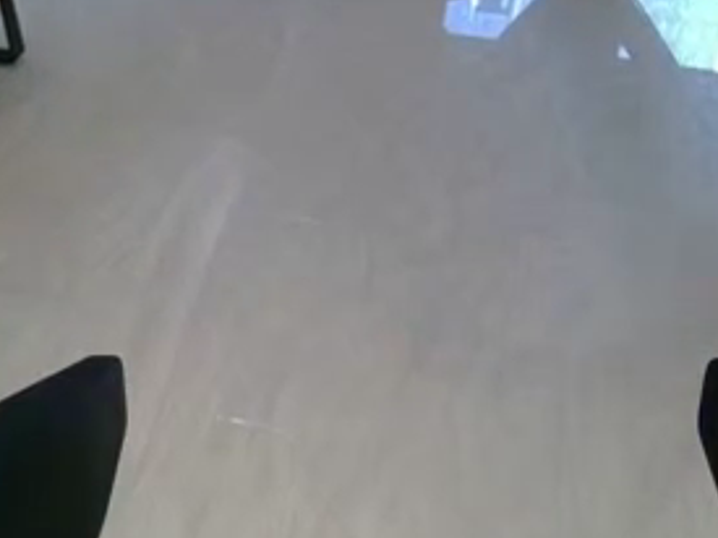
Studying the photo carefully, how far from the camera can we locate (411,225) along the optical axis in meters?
0.334

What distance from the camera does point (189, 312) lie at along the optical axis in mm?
292

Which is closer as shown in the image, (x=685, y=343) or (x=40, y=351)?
(x=40, y=351)

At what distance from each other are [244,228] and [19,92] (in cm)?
13.4

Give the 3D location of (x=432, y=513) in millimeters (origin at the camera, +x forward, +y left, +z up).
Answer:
(249, -21, -71)

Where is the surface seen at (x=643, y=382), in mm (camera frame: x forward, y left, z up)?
(291, -95, -38)

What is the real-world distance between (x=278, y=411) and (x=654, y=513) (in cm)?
11.7

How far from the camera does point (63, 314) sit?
0.937ft

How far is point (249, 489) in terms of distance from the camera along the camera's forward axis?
9.75 inches

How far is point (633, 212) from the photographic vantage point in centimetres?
35.3

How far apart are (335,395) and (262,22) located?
23.4 cm

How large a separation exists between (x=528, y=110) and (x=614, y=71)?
63mm

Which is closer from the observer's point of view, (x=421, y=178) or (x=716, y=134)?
(x=421, y=178)

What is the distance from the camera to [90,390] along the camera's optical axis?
0.094m

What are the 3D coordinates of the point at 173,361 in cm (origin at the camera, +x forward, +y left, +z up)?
(27.6, 6.2, -3.1)

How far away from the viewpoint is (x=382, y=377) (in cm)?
28.1

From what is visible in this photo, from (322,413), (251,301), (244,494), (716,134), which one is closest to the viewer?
(244,494)

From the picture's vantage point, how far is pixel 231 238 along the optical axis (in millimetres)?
320

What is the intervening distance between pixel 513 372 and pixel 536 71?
19.1cm

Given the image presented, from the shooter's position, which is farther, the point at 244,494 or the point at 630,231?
the point at 630,231

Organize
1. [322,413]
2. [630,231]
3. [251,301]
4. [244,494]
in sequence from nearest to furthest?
[244,494], [322,413], [251,301], [630,231]

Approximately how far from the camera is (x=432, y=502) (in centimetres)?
25.2

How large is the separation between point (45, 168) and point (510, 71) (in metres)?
0.225
